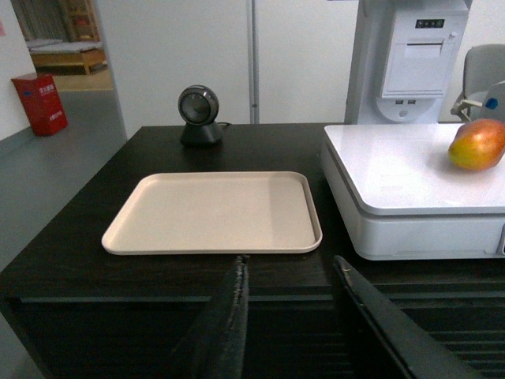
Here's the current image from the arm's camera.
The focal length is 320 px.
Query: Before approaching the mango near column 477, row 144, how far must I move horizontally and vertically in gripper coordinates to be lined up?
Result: 264 mm to the right, 73 mm down.
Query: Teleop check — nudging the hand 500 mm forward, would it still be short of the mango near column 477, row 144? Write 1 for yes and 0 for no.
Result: 0
